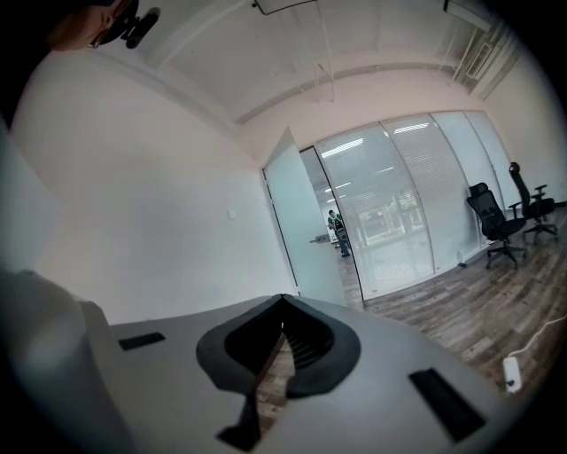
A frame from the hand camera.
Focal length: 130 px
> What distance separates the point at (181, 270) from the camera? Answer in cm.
63.7 cm
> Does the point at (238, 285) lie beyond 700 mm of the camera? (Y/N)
Y
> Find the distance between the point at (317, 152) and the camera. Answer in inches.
72.7 in
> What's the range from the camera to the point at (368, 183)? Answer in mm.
1611 mm
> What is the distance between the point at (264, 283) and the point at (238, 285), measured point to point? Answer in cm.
38.5 cm
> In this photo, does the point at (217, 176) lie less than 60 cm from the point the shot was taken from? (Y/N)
N
